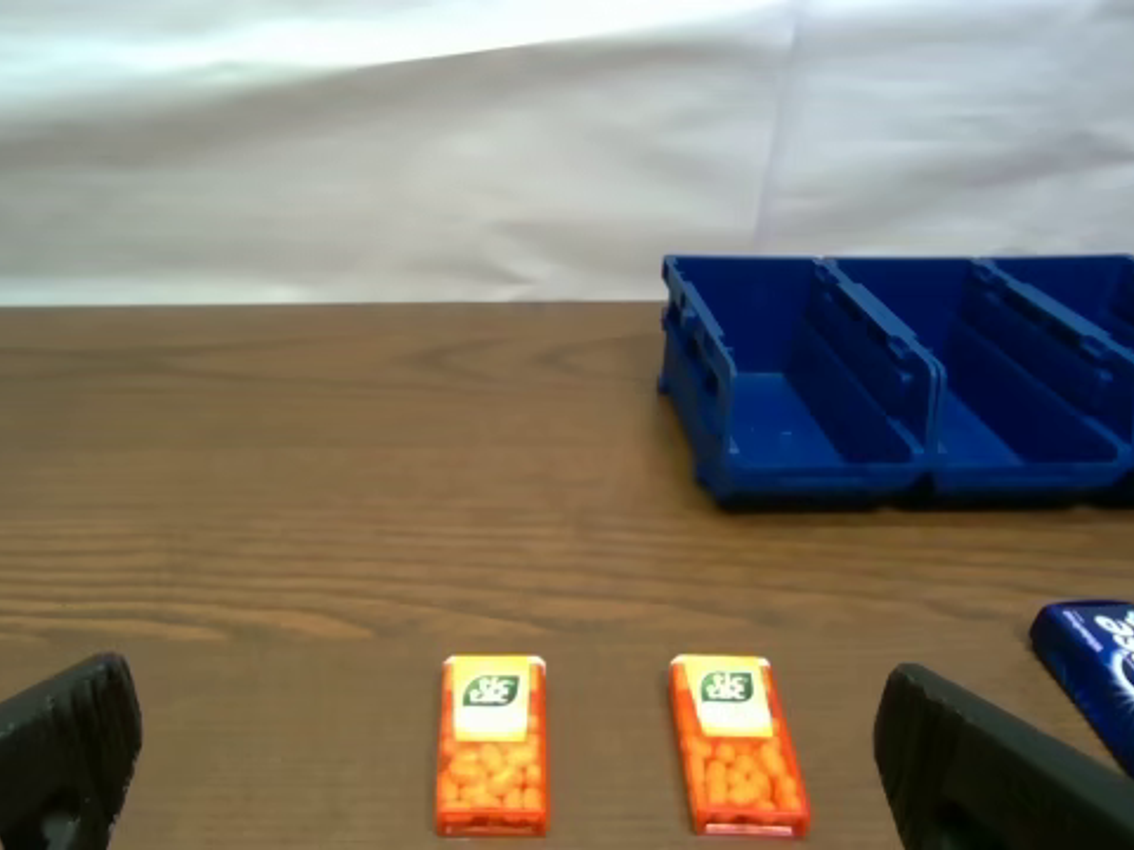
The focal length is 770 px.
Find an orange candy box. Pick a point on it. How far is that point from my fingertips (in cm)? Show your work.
Where the fingertips would meet: at (493, 710), depth ~ 9.6 cm
Orange candy box: at (747, 799), depth ~ 24.5 cm
Forward = object depth - fingertip depth = 24.5 - 9.6 = 14.9 cm
Right of the fingertips ~ 8.2 cm
Down from the fingertips ~ 8.4 cm
Distance = sqrt(forward**2 + right**2 + down**2) = sqrt(14.9**2 + 8.2**2 + 8.4**2) = 19.0 cm
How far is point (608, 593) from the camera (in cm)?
34.0
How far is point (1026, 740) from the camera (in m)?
0.07
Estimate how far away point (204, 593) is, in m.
0.34
